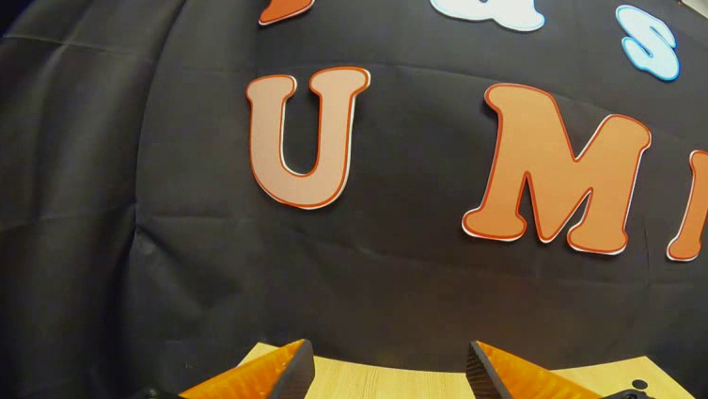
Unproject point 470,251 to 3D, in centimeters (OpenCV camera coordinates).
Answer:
(21.6, 10.9, 52.1)

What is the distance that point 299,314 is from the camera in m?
0.643

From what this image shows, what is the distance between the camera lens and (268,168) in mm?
617

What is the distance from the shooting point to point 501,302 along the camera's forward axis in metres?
0.526

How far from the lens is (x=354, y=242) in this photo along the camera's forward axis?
1.919ft

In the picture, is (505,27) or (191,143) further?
(191,143)

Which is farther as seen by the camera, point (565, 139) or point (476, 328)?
point (476, 328)

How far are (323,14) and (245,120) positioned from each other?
316mm

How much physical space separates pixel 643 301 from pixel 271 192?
0.920 m

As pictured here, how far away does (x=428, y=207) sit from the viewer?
530 mm

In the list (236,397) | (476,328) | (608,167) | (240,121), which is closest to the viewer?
(236,397)

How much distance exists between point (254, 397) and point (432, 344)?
0.608 m

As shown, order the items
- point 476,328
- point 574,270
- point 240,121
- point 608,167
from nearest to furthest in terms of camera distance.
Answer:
1. point 608,167
2. point 574,270
3. point 476,328
4. point 240,121

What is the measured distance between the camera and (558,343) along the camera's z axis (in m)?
0.506

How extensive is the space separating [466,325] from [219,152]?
69.0 centimetres

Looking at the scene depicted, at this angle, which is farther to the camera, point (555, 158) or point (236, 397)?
point (555, 158)

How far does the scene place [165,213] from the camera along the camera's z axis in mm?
615

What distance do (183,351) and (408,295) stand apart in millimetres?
624

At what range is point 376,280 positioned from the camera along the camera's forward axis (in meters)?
0.586

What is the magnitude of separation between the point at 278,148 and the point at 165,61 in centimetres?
41.9

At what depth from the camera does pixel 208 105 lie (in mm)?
605

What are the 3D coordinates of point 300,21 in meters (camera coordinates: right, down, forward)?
(-0.132, -0.446, 0.550)

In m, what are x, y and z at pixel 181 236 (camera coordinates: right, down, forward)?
(-0.412, 0.090, 0.627)
